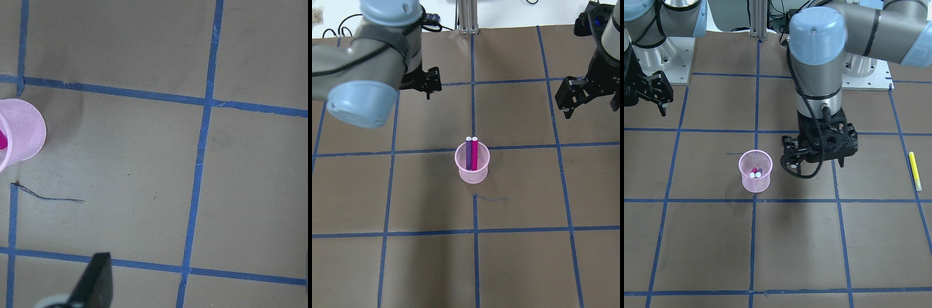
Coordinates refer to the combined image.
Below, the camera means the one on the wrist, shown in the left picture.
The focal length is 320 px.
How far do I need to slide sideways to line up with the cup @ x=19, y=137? That's 0.19 meters to the left.
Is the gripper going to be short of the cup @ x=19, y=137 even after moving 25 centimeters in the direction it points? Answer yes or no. No
